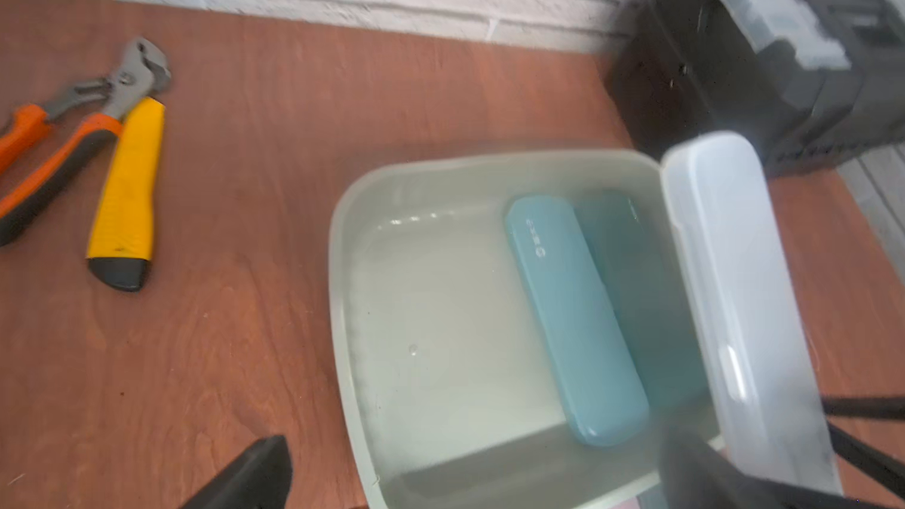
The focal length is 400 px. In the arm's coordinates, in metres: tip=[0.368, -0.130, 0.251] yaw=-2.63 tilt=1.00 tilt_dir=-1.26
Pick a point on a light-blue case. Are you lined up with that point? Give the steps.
Light-blue case: pixel (572, 310)
Spot straight below the gripper: (383, 450)
Offset right in the picture ≈ 0.154 m
Offset up in the picture ≈ 0.105 m
Picture right, in the arm's axes = (cos(yaw), sin(yaw)) = (cos(-2.63), sin(-2.63)) = (-0.872, -0.490)
Picture up, in the arm's axes = (-sin(yaw), cos(yaw)) = (0.490, -0.872)
Move = offset right × picture right + offset up × picture up = 0.154 × (-0.872, -0.490) + 0.105 × (0.490, -0.872) = (-0.083, -0.167) m
Goal = tip + move = (0.368, -0.130) + (-0.083, -0.167) = (0.285, -0.297) m
Length of the move = √((-0.083)² + (-0.167)²) = 0.186 m
Lined up (within 0.02 m)? 0.186 ≥ 0.02, so no
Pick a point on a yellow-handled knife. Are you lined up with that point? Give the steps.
Yellow-handled knife: pixel (125, 187)
Spot straight below the gripper: (383, 450)
Offset right in the picture ≈ -0.211 m
Offset up in the picture ≈ 0.162 m
Picture right, in the arm's axes = (cos(yaw), sin(yaw)) = (cos(-2.63), sin(-2.63)) = (-0.872, -0.490)
Picture up, in the arm's axes = (-sin(yaw), cos(yaw)) = (0.490, -0.872)
Move = offset right × picture right + offset up × picture up = -0.211 × (-0.872, -0.490) + 0.162 × (0.490, -0.872) = (0.263, -0.038) m
Goal = tip + move = (0.368, -0.130) + (0.263, -0.038) = (0.631, -0.168) m
Length of the move = √(0.263² + (-0.038)²) = 0.266 m
Lined up (within 0.02 m)? 0.266 ≥ 0.02, so no
